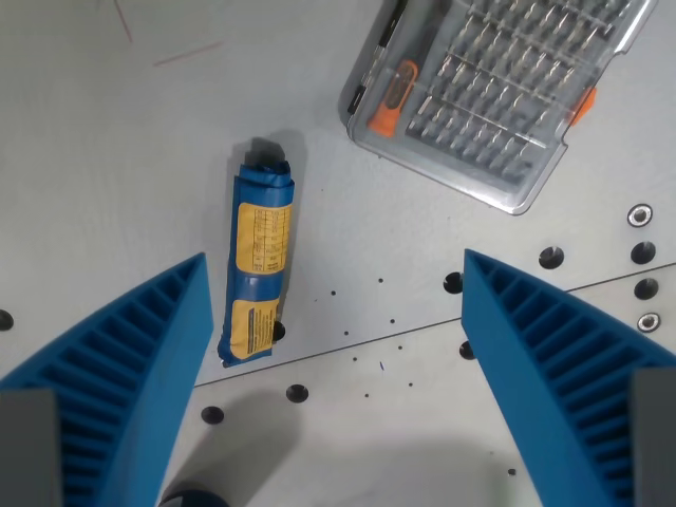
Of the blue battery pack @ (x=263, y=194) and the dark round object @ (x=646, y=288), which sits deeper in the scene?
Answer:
dark round object
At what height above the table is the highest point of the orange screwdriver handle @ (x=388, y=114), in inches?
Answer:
0.7
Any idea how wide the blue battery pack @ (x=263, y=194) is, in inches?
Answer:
1.5
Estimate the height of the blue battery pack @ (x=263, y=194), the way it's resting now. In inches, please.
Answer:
1.2
